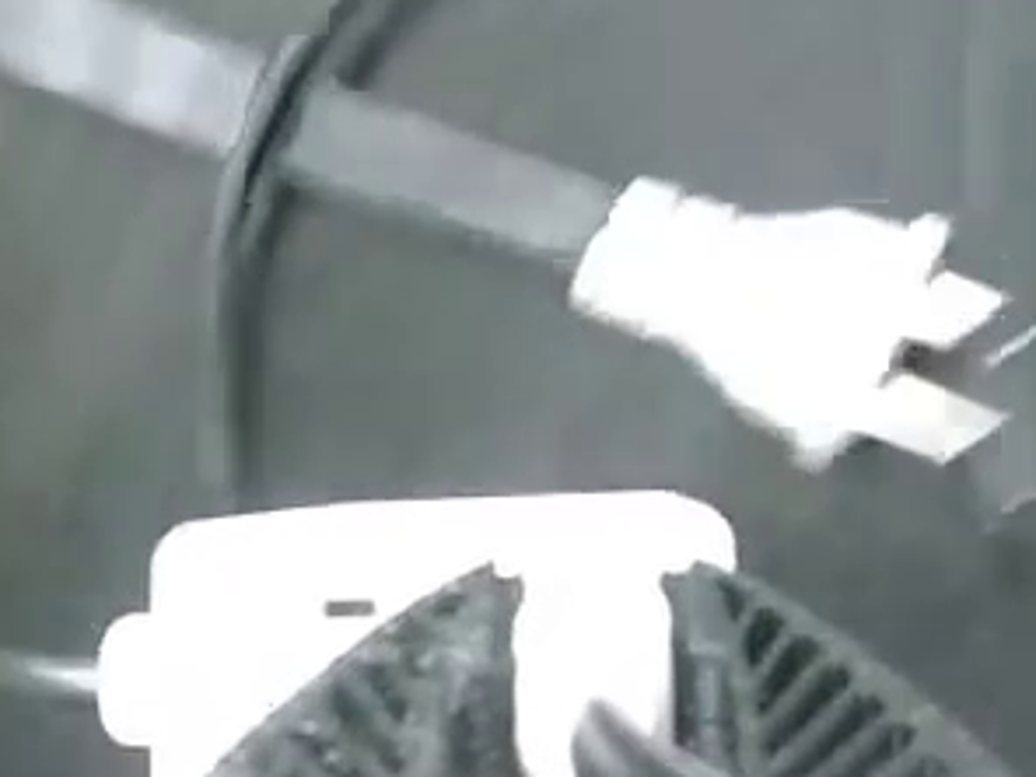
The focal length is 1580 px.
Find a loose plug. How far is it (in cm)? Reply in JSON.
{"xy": [792, 306], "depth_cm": 19.0}
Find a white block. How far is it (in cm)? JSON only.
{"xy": [264, 638], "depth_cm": 14.5}
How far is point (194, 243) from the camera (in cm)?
20.8
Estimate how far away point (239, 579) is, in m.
0.147
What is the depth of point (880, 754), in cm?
11.2
